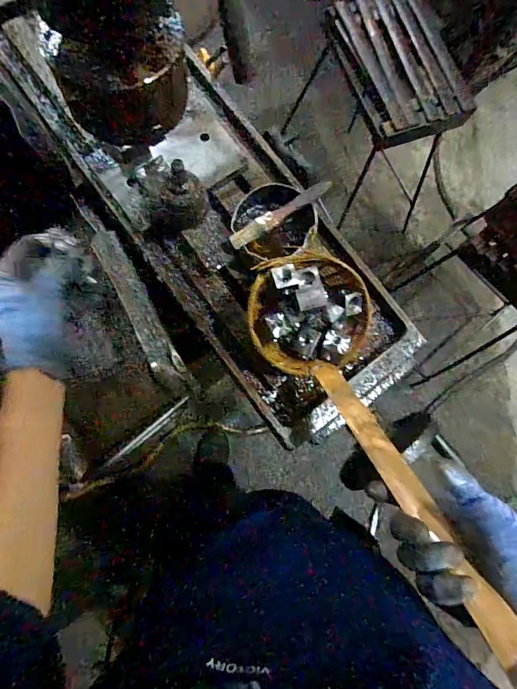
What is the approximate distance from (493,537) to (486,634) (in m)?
0.060

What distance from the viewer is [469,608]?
0.273m

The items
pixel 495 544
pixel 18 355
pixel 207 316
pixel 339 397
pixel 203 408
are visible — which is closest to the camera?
pixel 495 544

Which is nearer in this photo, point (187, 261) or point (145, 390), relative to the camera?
point (145, 390)

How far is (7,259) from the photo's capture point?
0.367 metres

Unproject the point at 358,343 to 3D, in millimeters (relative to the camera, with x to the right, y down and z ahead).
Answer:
(143, -1, 565)

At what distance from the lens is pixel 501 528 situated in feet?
0.924

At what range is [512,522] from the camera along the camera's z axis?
28.2 centimetres

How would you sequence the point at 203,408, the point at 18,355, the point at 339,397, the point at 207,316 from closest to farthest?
the point at 18,355, the point at 339,397, the point at 203,408, the point at 207,316

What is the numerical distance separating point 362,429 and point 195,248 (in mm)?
308

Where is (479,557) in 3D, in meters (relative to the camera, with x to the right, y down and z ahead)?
(0.161, 0.155, 0.289)

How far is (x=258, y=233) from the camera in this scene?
479 mm

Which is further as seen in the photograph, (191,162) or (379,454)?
(191,162)

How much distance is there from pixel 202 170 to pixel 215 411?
1.044ft

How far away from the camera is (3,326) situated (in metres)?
0.344

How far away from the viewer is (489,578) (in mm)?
282

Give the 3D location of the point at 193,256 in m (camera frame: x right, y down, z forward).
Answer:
(-0.087, -0.117, 0.527)

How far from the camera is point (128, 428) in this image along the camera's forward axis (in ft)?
1.385

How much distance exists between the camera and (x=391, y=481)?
1.147 feet

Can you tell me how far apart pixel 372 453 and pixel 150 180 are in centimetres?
41.9

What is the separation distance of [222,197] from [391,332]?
0.314 metres

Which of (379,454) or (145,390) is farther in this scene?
(145,390)

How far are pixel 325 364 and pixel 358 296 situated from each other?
8.7cm
